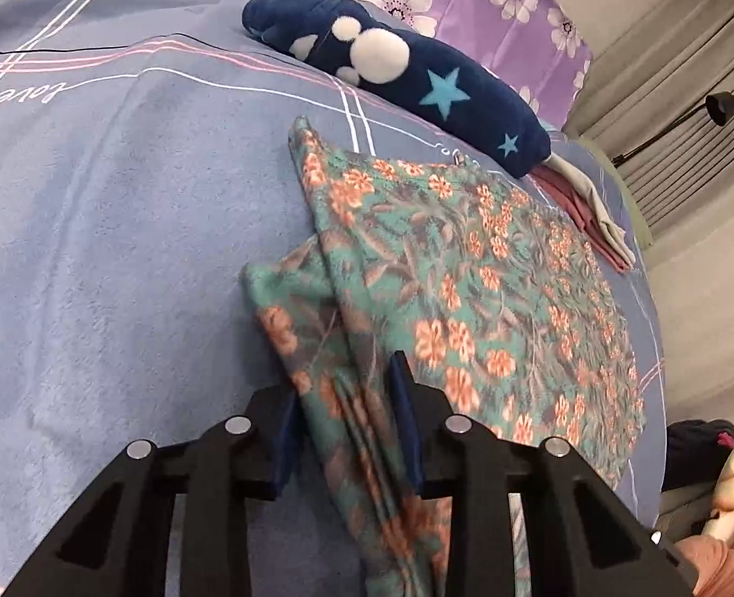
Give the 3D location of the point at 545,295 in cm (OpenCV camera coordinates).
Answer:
(13.8, -0.1, 23.2)

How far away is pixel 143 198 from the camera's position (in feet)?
0.366

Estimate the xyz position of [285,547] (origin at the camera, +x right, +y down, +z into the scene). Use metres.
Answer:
(-0.026, 0.085, 0.087)

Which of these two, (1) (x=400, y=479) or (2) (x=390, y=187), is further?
(2) (x=390, y=187)

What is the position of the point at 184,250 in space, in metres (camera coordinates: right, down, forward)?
(-0.070, -0.018, 0.114)

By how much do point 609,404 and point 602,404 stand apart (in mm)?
31

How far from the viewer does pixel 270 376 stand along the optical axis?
11.2 cm

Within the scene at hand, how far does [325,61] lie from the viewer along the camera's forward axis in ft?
0.933

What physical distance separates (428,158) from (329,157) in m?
0.106

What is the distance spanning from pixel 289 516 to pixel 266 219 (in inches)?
4.72

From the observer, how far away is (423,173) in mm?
209

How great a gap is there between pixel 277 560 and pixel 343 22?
404mm

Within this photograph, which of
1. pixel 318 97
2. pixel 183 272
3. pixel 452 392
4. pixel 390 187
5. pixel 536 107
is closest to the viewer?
pixel 183 272

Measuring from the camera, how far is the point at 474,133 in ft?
1.053

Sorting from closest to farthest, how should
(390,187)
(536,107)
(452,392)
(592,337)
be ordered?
(452,392)
(390,187)
(592,337)
(536,107)

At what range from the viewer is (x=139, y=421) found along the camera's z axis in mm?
82

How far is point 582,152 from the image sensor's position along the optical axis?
2.626ft

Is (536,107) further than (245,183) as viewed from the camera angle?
Yes

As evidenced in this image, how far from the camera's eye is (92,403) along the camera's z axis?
7.5 centimetres

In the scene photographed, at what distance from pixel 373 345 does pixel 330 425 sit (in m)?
0.031

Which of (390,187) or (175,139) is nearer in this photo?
(175,139)

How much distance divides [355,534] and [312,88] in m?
0.262

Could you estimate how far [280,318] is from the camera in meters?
0.109
